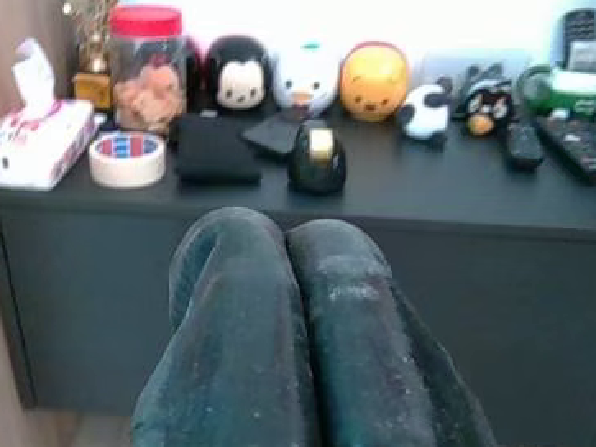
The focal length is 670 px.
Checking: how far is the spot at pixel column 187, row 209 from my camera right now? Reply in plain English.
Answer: The depth at the spot at pixel column 187, row 209 is 743 millimetres.
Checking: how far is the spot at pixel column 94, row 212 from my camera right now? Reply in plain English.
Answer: The depth at the spot at pixel column 94, row 212 is 739 millimetres.
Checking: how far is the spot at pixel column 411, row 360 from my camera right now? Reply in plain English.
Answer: The depth at the spot at pixel column 411, row 360 is 63 millimetres.
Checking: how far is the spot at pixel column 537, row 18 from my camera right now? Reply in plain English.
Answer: The depth at the spot at pixel column 537, row 18 is 1038 millimetres.
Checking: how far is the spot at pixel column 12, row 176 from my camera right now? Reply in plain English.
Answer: The depth at the spot at pixel column 12, row 176 is 726 millimetres.
